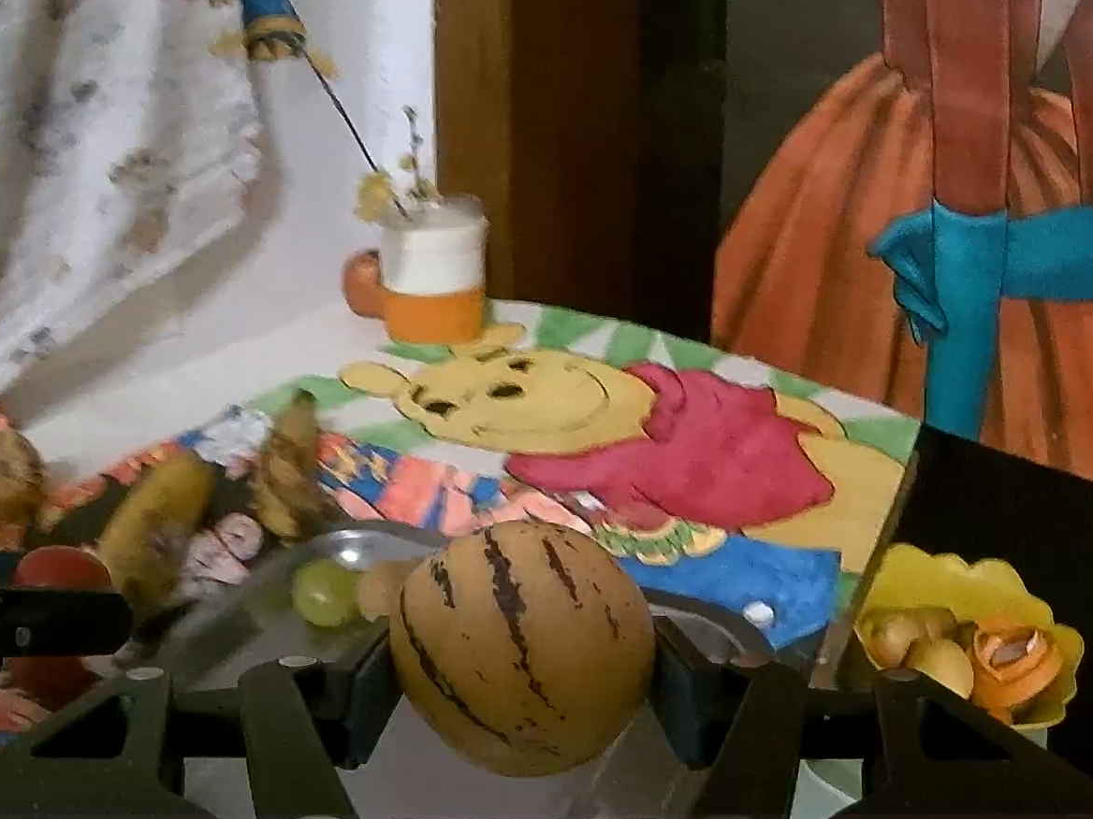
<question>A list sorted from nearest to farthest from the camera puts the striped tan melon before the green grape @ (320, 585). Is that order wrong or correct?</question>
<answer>correct</answer>
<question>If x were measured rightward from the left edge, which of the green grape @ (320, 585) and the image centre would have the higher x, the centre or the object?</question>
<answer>the centre</answer>
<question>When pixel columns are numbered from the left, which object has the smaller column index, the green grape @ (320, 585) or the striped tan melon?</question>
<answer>the green grape</answer>
